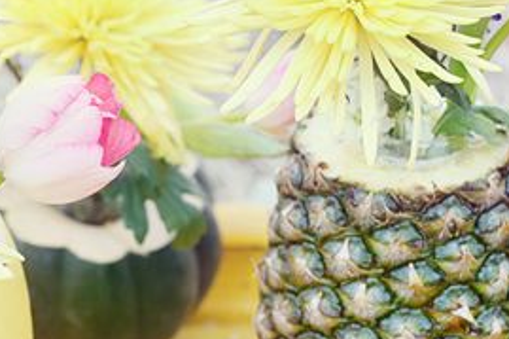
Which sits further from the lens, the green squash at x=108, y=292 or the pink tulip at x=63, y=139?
green squash
